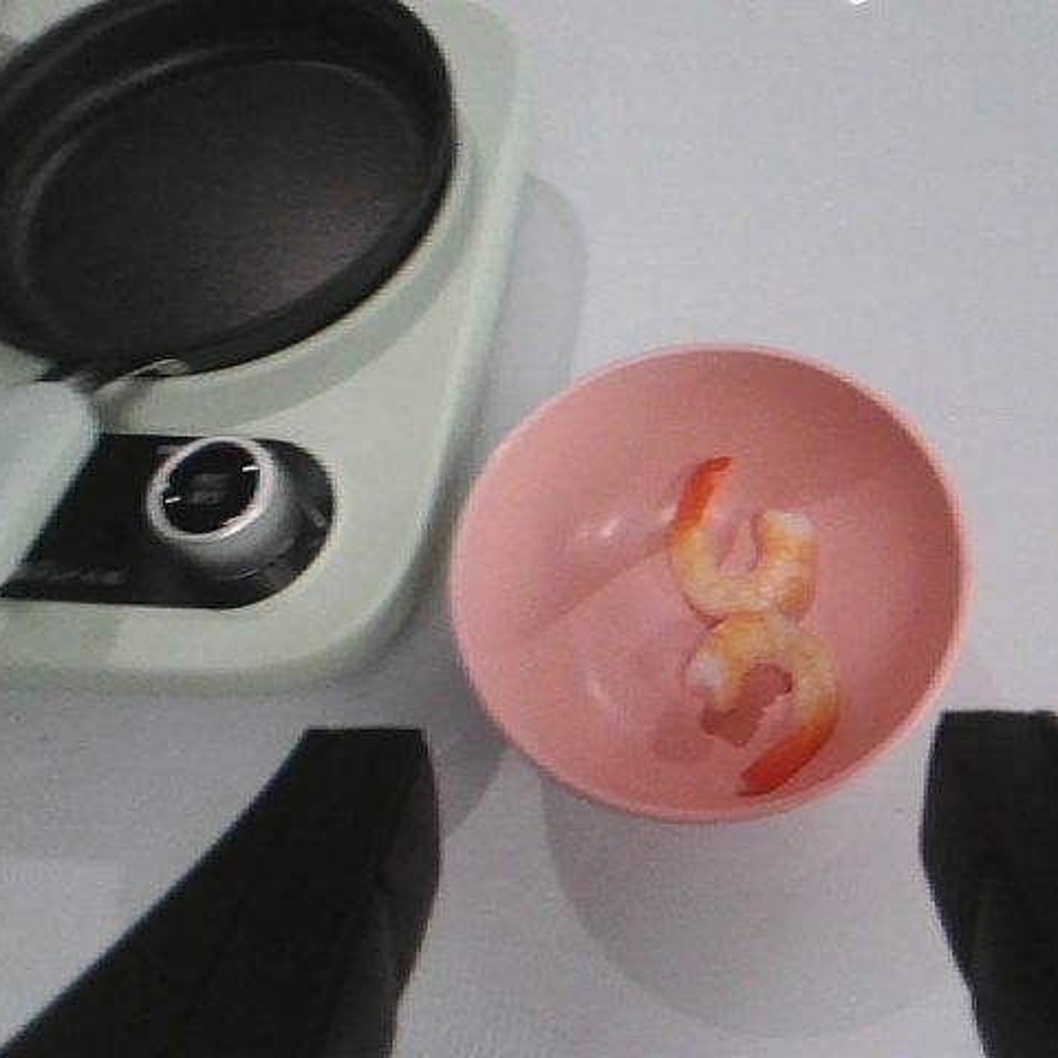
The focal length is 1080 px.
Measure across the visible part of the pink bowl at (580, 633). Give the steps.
Real span ≈ 13.1 cm
Opposite edges: (450, 583), (966, 583)
Span in pixels = 966 - 450 = 516 px
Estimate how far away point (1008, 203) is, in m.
0.406
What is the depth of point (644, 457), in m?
0.325
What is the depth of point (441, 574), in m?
0.349
